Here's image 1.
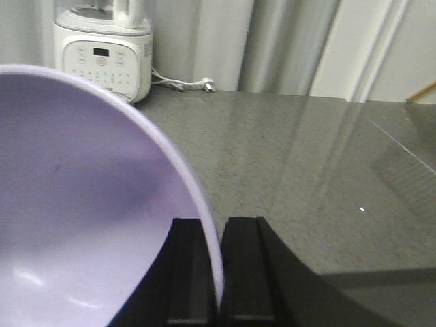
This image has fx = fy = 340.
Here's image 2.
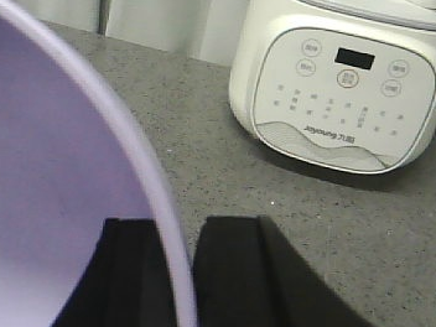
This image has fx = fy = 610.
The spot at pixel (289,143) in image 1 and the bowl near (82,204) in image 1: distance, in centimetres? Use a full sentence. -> The spot at pixel (289,143) in image 1 and the bowl near (82,204) in image 1 sit about 64.5cm from each other.
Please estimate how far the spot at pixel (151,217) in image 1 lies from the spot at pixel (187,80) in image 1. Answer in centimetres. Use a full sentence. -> A string stretched from the spot at pixel (151,217) in image 1 to the spot at pixel (187,80) in image 1 would measure 82.1cm.
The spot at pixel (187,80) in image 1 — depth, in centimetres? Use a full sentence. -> The distance between the camera and the spot at pixel (187,80) in image 1 comes out to 93.4cm.
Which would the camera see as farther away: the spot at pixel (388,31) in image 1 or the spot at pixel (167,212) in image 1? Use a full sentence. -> Ranking the spot at pixel (388,31) in image 1 and the spot at pixel (167,212) in image 1 by depth, the farther comes out as the spot at pixel (388,31) in image 1.
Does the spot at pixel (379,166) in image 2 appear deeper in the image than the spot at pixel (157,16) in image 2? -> No
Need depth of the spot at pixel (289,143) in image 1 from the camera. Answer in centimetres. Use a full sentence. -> Measured from the camera, the spot at pixel (289,143) in image 1 is 75.7cm away.
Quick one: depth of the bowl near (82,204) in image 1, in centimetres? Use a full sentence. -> The bowl near (82,204) in image 1 appears at a camera distance of 15.1cm.
